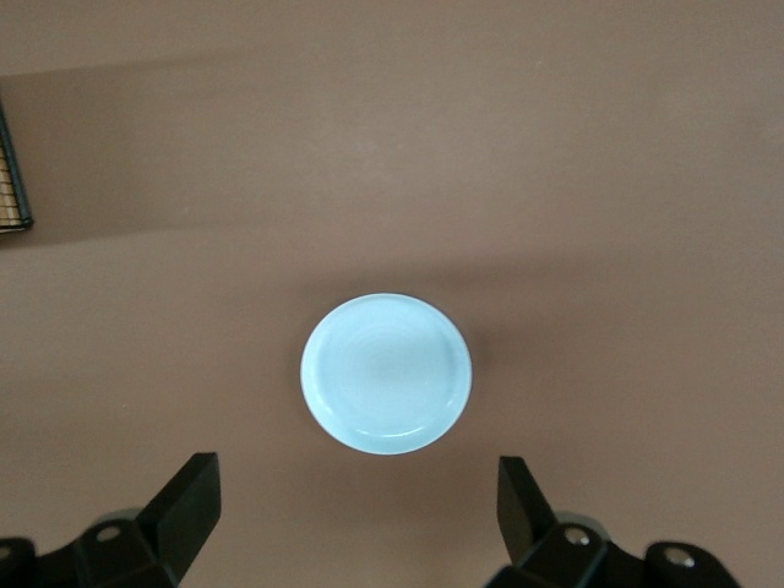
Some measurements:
Estimate how far the plate located at (385, 374) sits to the left or right of the gripper tips. I need it in cm. Just the number. Count left as positive.
Answer:
-0.3
Is the gripper going to be short of the plate located at (385, 374) even after moving 80 centimetres in the direction it points? (yes/no)
Answer:
No.
